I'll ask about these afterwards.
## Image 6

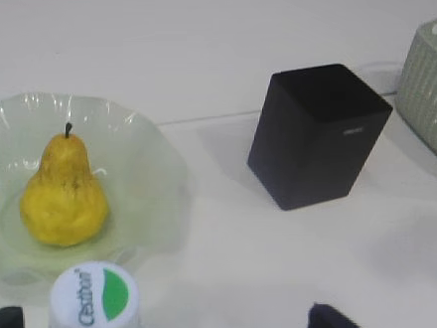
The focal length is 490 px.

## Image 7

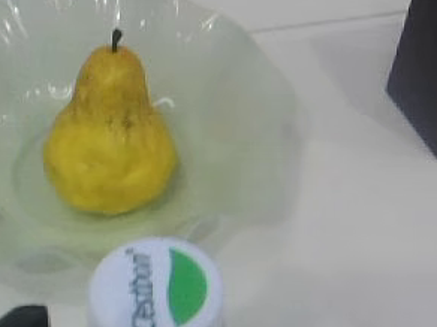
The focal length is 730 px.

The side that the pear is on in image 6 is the left.
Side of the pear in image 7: left.
